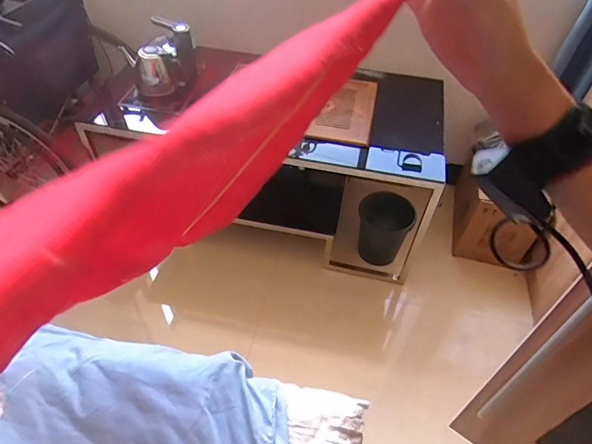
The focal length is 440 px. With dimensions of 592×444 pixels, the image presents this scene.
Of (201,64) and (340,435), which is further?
(201,64)

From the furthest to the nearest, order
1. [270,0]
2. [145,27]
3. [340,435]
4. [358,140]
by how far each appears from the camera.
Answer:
[145,27], [270,0], [358,140], [340,435]

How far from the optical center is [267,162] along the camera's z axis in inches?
18.70

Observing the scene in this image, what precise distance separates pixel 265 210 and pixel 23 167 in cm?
91.3

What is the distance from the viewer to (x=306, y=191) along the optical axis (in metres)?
1.75

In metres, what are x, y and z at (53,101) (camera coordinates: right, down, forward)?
(-0.849, -0.423, 1.540)

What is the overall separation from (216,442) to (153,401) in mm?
140

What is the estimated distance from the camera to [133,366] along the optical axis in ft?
2.85

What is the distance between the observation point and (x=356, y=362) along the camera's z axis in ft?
6.23

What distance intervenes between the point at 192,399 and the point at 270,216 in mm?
971

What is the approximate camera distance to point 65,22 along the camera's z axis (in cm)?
171.7

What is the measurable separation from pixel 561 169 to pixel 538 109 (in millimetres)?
50

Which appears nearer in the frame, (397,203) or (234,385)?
(234,385)

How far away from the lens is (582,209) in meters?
0.36

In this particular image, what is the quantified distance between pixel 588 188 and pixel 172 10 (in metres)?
1.83

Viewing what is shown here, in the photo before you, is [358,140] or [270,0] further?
[270,0]

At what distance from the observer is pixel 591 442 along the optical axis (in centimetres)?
95.0

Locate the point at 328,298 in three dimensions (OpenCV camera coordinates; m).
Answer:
(0.135, 0.322, 1.846)

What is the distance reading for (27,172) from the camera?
1.66 metres

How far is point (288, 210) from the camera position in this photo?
173.7cm

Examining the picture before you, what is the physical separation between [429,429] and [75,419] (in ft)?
3.41

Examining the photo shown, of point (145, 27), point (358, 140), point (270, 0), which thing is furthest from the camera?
point (145, 27)

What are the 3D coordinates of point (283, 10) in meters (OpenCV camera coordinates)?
(-0.048, -0.812, 1.693)
